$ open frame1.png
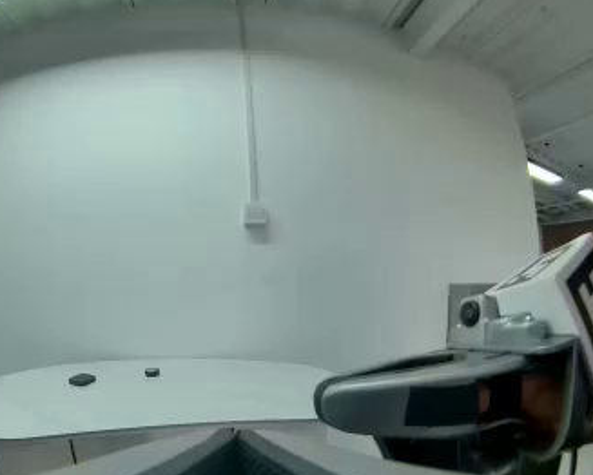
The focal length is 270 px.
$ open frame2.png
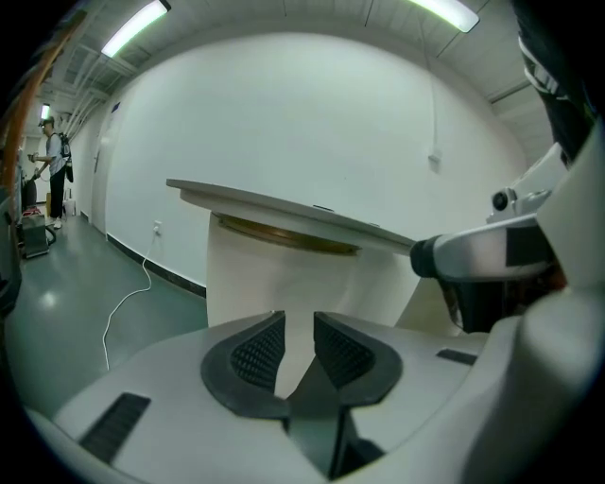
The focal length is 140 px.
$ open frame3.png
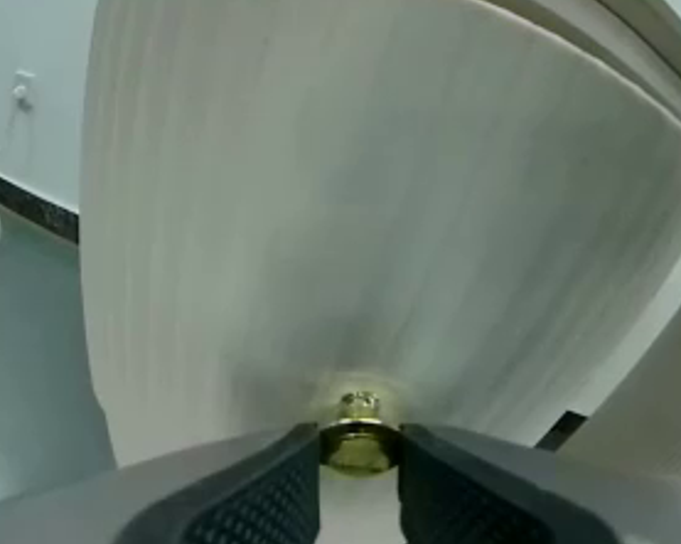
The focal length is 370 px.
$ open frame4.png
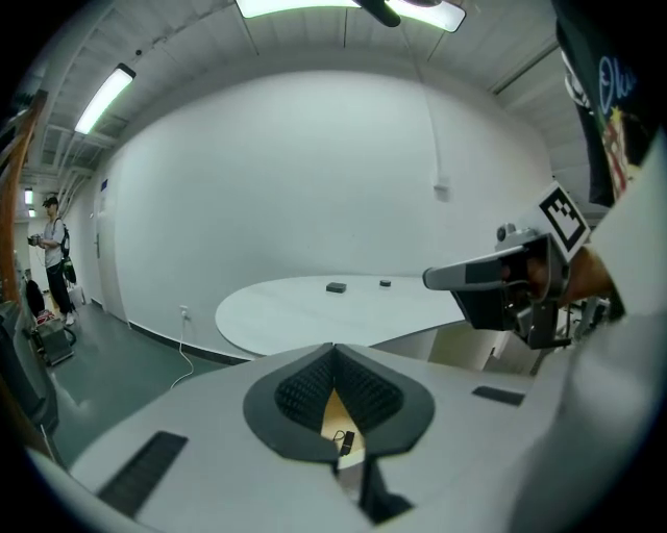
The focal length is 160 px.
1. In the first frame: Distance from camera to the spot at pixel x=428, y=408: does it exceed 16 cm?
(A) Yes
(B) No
(B)
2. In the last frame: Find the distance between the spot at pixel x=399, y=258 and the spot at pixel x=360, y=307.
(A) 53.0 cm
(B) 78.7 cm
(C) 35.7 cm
(A)
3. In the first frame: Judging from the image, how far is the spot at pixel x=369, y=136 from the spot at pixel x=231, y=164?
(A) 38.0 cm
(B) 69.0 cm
(B)
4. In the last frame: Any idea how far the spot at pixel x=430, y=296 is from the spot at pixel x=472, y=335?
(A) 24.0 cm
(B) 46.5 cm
(A)
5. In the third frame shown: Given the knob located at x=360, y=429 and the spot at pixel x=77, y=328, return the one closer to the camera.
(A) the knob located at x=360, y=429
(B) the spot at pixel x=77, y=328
(A)
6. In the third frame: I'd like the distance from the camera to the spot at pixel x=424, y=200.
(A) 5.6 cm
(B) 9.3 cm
(B)
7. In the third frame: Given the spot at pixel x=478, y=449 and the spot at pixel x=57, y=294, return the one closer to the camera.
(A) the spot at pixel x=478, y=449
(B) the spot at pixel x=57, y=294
(A)
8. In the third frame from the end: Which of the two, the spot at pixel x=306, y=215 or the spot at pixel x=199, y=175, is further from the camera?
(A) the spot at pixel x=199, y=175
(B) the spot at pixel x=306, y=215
(A)
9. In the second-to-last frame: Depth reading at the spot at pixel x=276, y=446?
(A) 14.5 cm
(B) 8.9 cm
(B)
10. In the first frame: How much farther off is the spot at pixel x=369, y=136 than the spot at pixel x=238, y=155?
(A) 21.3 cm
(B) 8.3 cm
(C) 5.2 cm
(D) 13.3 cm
(A)
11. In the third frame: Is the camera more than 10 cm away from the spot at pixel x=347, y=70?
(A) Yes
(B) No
(B)
